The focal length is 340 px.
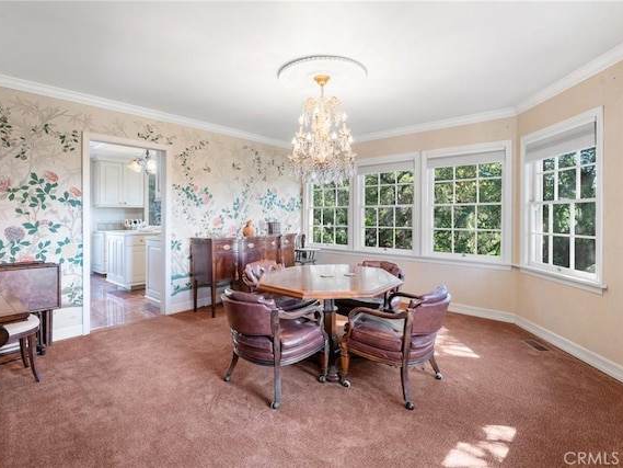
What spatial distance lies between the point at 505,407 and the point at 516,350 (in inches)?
46.8

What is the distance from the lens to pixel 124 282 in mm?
5864

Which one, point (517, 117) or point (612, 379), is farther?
point (517, 117)

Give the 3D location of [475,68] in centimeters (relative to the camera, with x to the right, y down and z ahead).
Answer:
(143, -144, 300)

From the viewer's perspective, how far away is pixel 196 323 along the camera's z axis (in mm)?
4001

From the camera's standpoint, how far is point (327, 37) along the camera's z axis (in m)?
2.43

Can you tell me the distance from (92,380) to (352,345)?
6.66 feet

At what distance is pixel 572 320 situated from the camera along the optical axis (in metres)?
3.24

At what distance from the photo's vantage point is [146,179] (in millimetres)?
7260

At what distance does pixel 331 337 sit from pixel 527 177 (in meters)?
2.92

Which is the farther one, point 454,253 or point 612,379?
point 454,253

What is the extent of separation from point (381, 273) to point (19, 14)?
3.36 m

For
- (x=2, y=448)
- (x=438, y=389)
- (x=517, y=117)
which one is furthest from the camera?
(x=517, y=117)

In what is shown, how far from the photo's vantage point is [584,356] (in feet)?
10.1

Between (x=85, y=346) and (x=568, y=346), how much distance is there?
4.62 metres

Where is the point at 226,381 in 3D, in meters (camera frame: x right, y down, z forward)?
(-0.66, 1.14, 2.59)

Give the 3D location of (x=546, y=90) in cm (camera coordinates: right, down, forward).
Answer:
(237, -144, 348)

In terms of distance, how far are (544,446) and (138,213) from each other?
25.8ft

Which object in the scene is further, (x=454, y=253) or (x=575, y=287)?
(x=454, y=253)

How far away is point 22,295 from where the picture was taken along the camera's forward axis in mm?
2900

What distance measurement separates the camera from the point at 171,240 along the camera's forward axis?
437cm

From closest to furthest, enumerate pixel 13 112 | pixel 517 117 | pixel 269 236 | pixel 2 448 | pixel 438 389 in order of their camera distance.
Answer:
pixel 2 448 → pixel 438 389 → pixel 13 112 → pixel 517 117 → pixel 269 236

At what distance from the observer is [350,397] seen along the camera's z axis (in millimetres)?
2396
